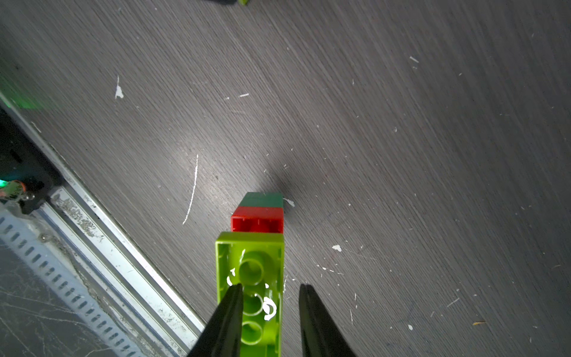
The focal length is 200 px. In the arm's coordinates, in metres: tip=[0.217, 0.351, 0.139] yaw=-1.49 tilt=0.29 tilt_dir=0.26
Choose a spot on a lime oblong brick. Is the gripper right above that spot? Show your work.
Lime oblong brick: pixel (250, 277)
Going straight down, the gripper lands at: (276, 294)
Offset right in the image ≈ -0.011 m
Offset up in the image ≈ 0.010 m
Image right, in the arm's axes = (cos(yaw), sin(yaw)) = (cos(-1.49), sin(-1.49)) = (0.081, -0.997)
Image up, in the arm's axes = (-sin(yaw), cos(yaw)) = (0.997, 0.081)
Move = offset right × image right + offset up × image up = -0.011 × (0.081, -0.997) + 0.010 × (0.997, 0.081) = (0.009, 0.012) m
New position = tip + move = (0.217, 0.351) + (0.009, 0.012) = (0.226, 0.363) m
Distance to move = √(0.009² + 0.012²) = 0.015 m
Lined up (within 0.02 m)? 0.015 < 0.02, so yes
